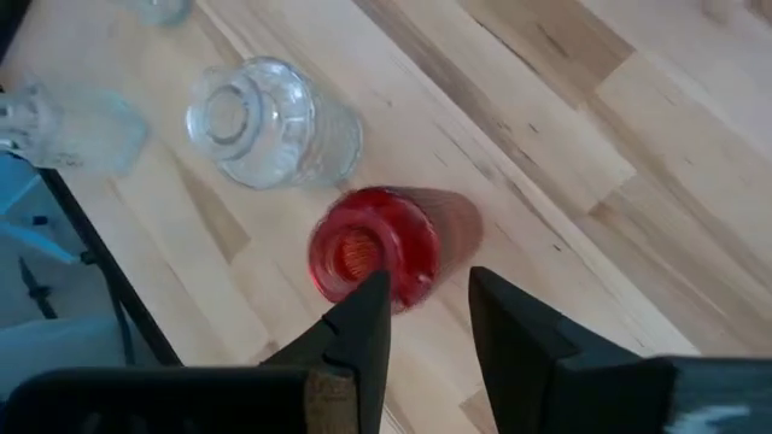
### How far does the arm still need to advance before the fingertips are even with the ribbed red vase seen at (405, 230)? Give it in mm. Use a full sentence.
The ribbed red vase seen at (405, 230) lies ahead of the gripper tips, along the gripper axis, by 33 mm.

